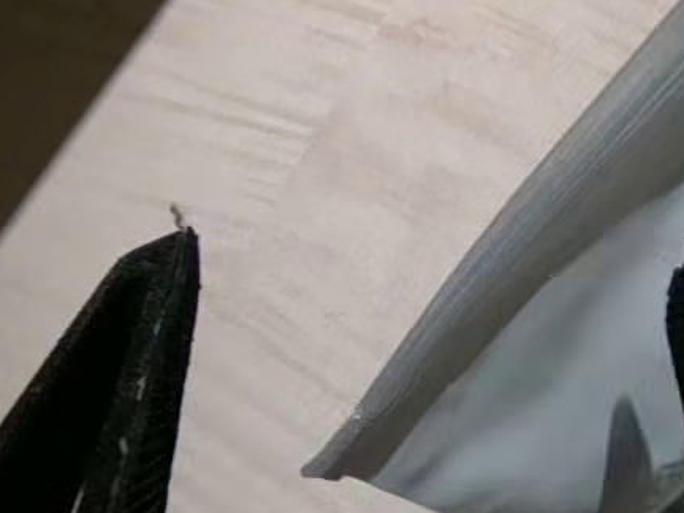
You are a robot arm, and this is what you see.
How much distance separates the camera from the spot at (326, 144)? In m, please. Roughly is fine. The depth is 0.36 metres.
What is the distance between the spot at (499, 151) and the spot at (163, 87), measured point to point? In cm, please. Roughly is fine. roughly 12 centimetres
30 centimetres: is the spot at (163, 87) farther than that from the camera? Yes
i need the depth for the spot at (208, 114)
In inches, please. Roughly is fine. The camera is 15 inches from the spot at (208, 114).
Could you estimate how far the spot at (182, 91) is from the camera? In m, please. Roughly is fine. It's 0.37 metres away.
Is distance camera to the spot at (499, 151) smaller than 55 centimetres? Yes
